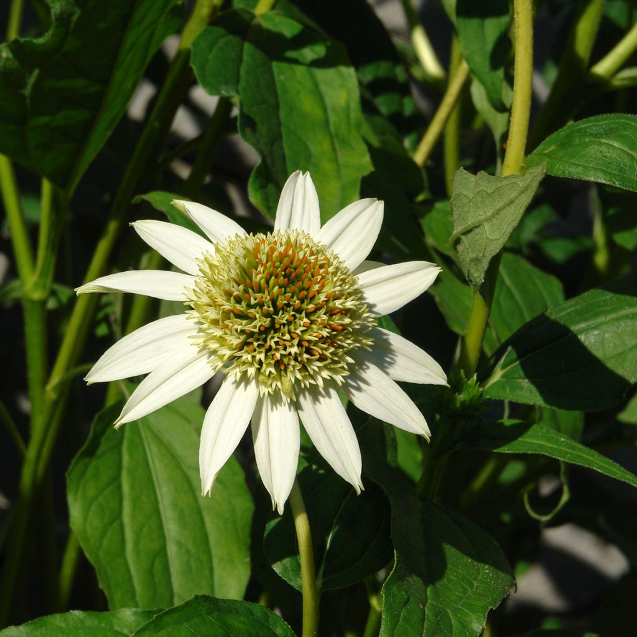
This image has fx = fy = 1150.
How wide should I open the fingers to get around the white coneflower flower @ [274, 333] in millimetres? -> 76 millimeters
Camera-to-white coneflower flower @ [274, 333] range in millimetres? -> 238 millimeters
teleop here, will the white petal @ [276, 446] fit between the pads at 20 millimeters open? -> yep
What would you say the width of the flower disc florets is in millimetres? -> 37 millimeters
